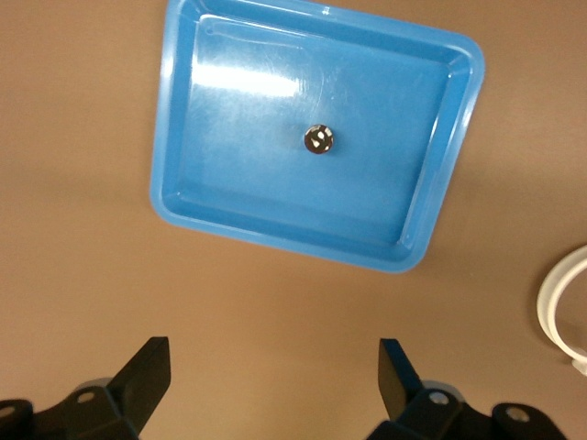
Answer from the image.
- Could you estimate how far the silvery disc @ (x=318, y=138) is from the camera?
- around 37.2 centimetres
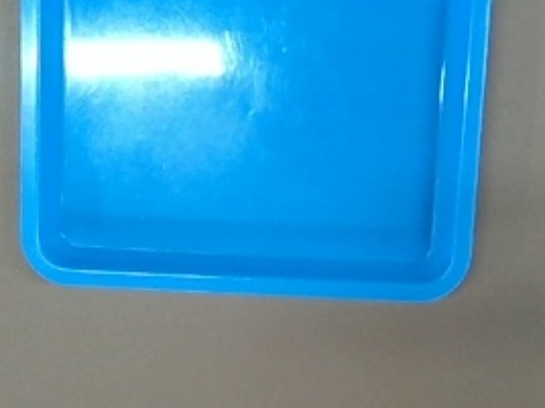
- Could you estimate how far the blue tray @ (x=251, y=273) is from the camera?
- around 59.5 centimetres
